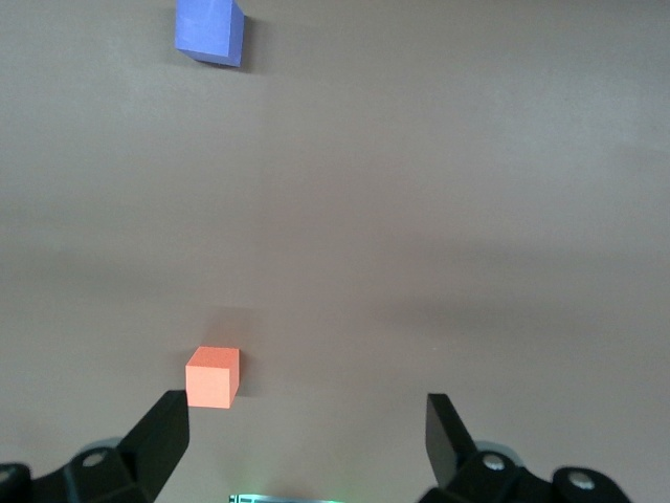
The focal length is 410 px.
Does the orange block at (x=213, y=367) surpass 3.6 centimetres in width? Answer in JSON.
Answer:
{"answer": true}
Which is further into the scene, the blue block at (x=210, y=25) or the orange block at (x=213, y=367)? Answer in JSON.
Answer:
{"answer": "orange block"}
